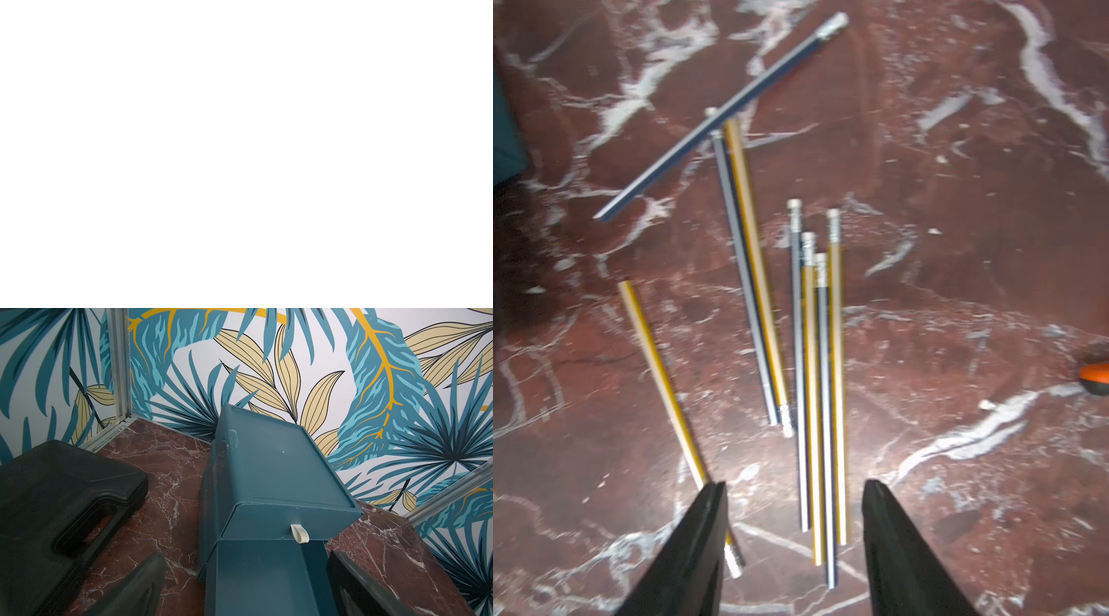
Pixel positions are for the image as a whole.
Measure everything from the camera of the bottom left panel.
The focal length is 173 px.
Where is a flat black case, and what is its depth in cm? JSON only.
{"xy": [53, 494], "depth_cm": 25.7}
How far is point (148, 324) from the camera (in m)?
0.443
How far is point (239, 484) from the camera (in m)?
0.186
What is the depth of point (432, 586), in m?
0.512
